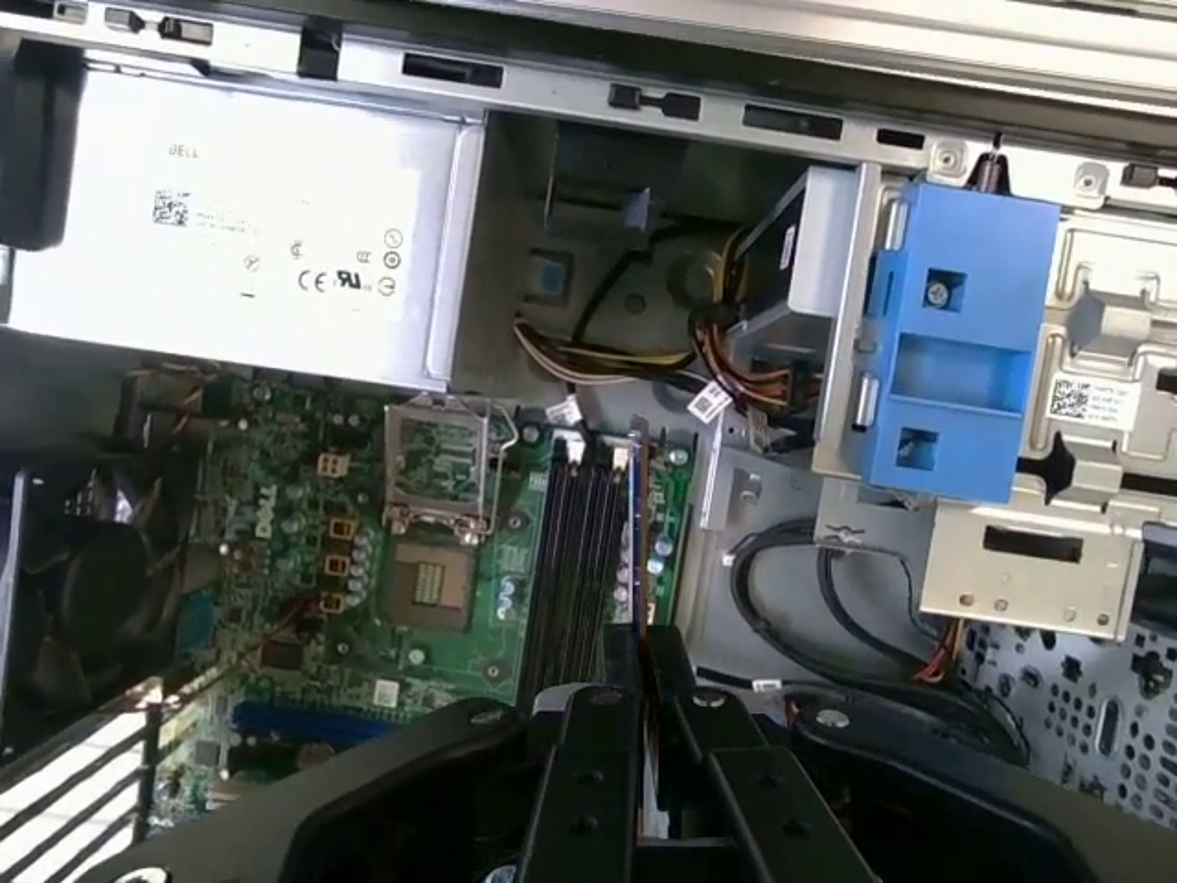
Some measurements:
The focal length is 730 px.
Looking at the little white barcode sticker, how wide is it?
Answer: 14 millimetres
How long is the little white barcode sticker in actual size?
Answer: 26 millimetres
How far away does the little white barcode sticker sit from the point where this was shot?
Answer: 205 millimetres
